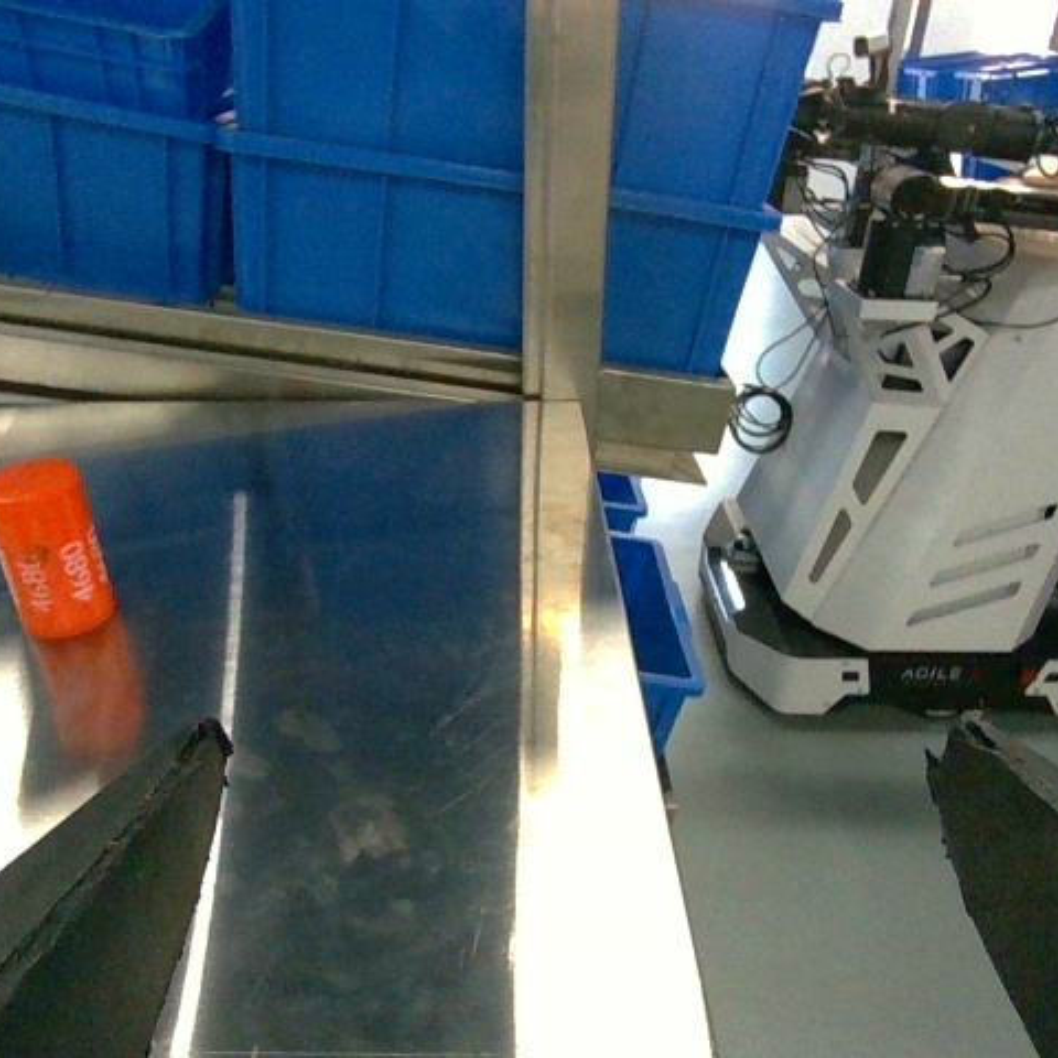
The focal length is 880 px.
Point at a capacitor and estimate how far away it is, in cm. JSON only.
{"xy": [49, 549], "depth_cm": 43.4}
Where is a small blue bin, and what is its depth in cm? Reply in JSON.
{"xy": [655, 638], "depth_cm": 120.2}
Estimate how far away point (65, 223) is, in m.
0.815
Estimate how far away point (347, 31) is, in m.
0.687
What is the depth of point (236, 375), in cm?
75.0
